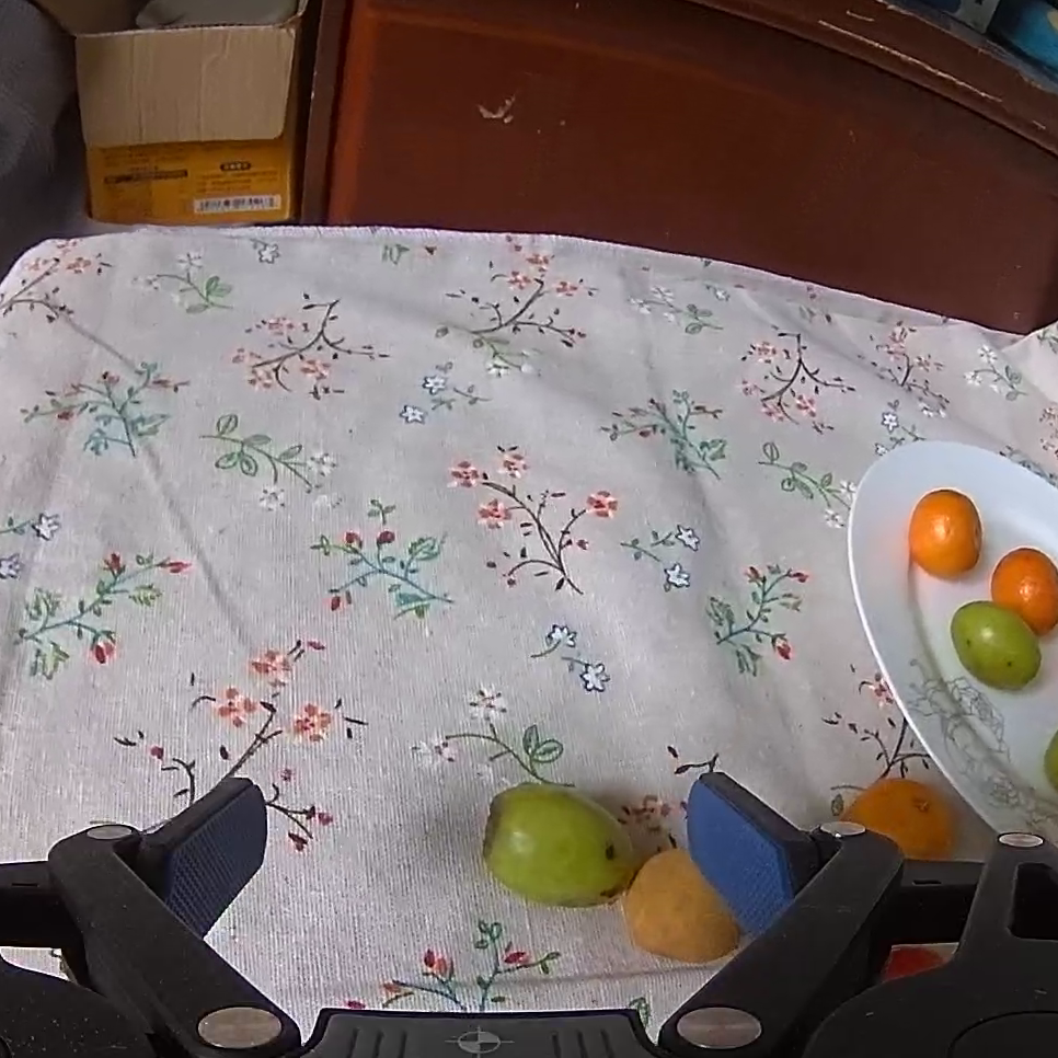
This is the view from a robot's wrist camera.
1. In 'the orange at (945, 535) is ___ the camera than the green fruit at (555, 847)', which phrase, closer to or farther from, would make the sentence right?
farther from
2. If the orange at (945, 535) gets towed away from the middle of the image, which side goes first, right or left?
right
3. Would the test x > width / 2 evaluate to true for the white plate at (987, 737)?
yes
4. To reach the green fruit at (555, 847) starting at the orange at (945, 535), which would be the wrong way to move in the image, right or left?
right
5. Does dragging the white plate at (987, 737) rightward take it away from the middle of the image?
yes
